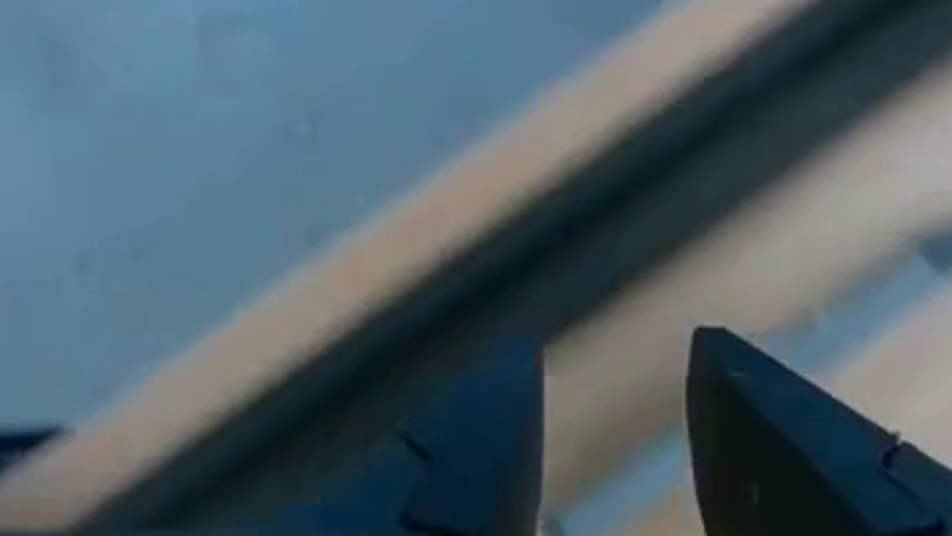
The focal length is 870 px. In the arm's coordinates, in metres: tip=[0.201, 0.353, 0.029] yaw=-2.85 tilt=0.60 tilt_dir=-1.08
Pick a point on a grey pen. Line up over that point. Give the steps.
Grey pen: at (916, 273)
Where the gripper would land: (630, 389)
Gap right in the image ≈ 0.046 m
Gap up in the image ≈ 0.018 m
Image right, in the arm's axes = (cos(yaw), sin(yaw)) = (cos(-2.85), sin(-2.85)) = (-0.958, -0.287)
Image up, in the arm's axes = (-sin(yaw), cos(yaw)) = (0.287, -0.958)
Move = gap right · image right + gap up · image up = 0.046 · (-0.958, -0.287) + 0.018 · (0.287, -0.958) = (-0.039, -0.030) m
Target = tip + move = (0.201, 0.353) + (-0.039, -0.030) = (0.162, 0.323) m
Length of the move = √((-0.039)² + (-0.030)²) = 0.049 m
Lined up before moving (within 0.02 m)? 0.049 ≥ 0.02, so no
